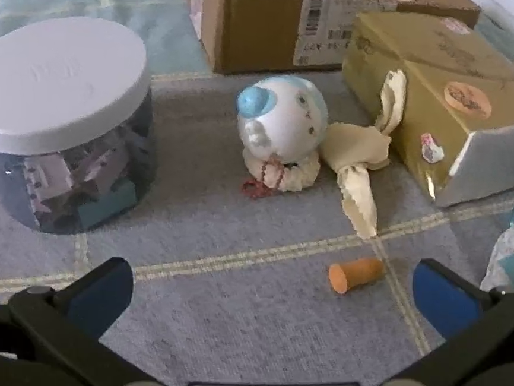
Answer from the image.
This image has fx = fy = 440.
A ruler laid along the round blue-and-white plush toy would read about 0.06m.
The true width of the round blue-and-white plush toy is 0.04m.
The white lid at (52,84) and the round blue-and-white plush toy at (283,111) are 0.11m apart.
